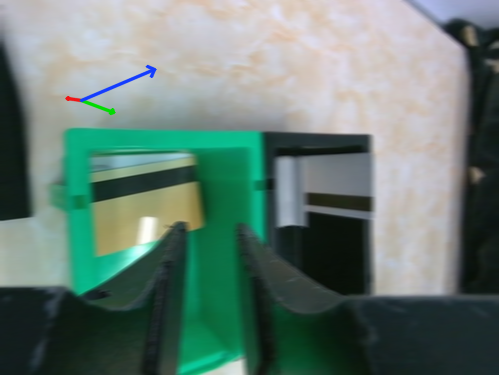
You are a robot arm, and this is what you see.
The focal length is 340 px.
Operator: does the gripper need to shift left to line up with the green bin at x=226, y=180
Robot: no
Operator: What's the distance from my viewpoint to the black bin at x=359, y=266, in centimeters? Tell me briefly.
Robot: About 29.2 centimetres.
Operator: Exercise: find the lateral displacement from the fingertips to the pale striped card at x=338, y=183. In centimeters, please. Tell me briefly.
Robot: Should be 11.2 centimetres right.
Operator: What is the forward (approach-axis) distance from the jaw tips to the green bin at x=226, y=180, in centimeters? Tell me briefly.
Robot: 7.4 centimetres.
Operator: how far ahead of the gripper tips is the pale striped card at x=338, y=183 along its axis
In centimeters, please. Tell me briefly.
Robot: Looks like 11.3 centimetres.
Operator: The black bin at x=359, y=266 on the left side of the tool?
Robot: no
